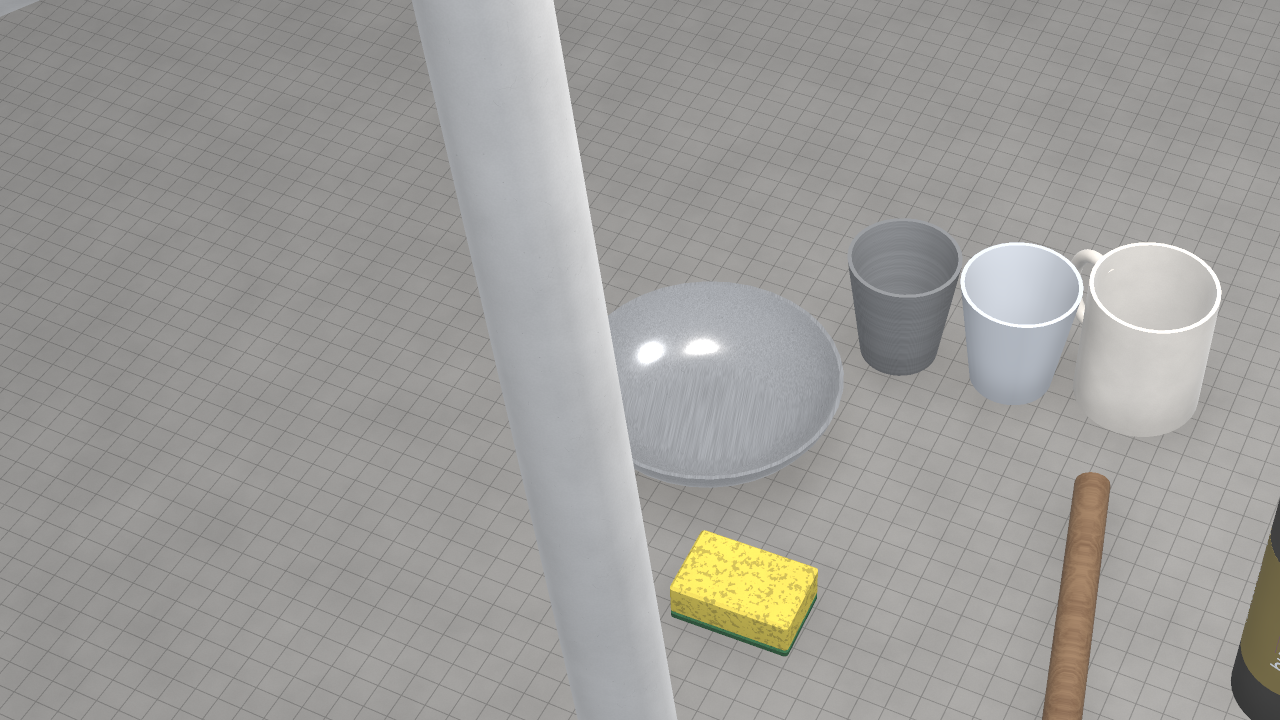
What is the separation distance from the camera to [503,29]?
74.5 centimetres

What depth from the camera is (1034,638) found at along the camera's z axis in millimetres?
1440

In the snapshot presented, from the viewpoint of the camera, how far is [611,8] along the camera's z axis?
75.89 inches

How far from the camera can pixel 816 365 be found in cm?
158.1

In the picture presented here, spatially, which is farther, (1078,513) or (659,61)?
(659,61)

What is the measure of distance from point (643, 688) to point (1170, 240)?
2.701ft

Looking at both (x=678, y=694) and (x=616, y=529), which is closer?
(x=616, y=529)

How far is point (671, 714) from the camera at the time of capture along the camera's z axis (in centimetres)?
107.0

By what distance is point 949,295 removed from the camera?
1.554m

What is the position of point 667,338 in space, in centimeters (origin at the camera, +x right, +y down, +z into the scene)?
(2.1, -1.6, 161.9)

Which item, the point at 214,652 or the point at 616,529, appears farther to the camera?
the point at 214,652

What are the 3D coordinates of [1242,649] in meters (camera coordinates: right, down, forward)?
(0.384, 0.184, 1.375)

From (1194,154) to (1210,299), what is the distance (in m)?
0.274

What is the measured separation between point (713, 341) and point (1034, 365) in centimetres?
24.0

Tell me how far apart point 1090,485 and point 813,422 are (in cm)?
20.0

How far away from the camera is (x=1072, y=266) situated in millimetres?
1546

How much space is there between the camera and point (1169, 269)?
1.551 metres

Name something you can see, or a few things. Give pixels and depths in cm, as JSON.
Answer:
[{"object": "sponge", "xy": [744, 592], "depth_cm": 143.5}]
